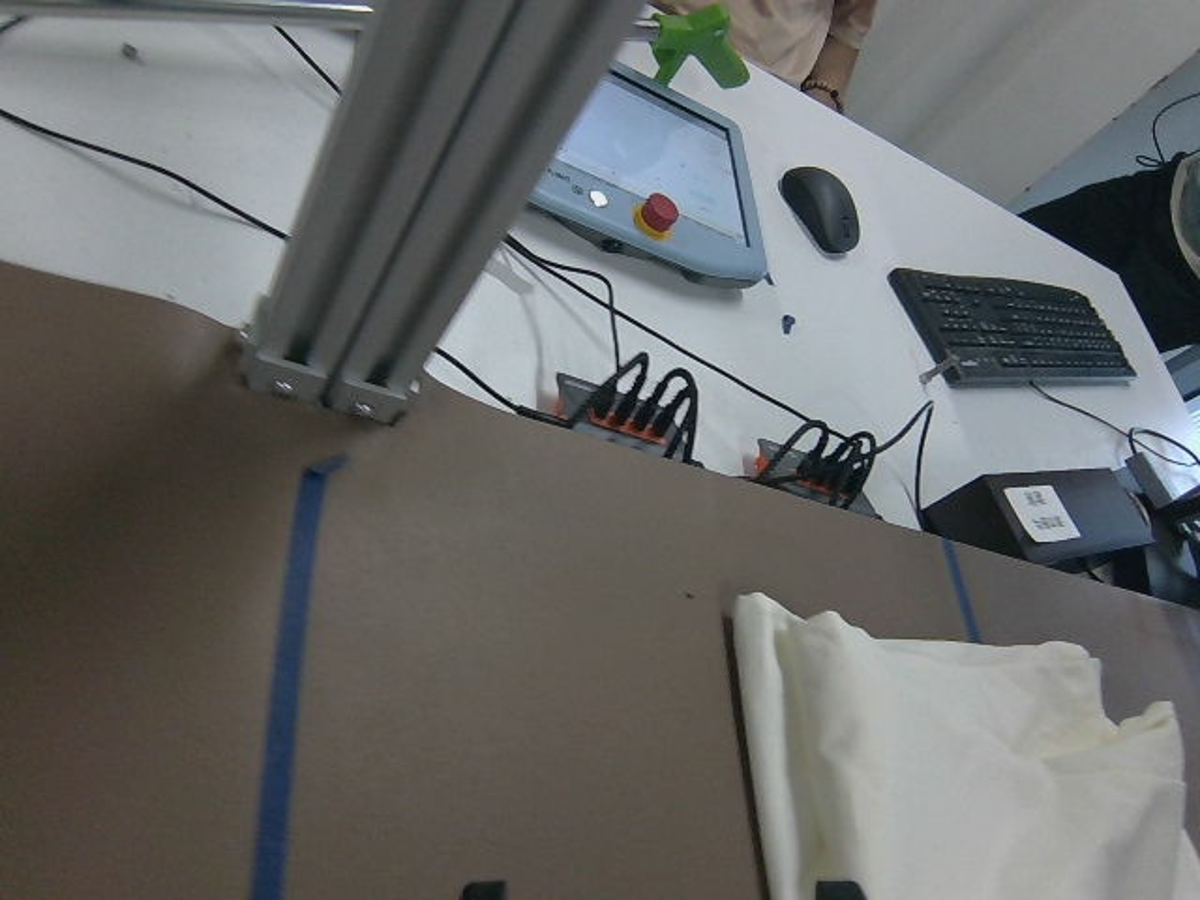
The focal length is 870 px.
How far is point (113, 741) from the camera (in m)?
0.273
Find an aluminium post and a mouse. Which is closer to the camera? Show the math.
Aluminium post: at (434, 209), depth ~ 29.0 cm
Mouse: at (820, 209), depth ~ 90.4 cm
Depths: 29.0 < 90.4
Closer: aluminium post
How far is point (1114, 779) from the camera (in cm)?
45.4
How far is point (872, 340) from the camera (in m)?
0.865
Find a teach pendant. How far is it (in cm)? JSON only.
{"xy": [657, 179], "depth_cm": 74.2}
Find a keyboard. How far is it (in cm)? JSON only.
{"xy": [1013, 329], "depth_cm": 101.4}
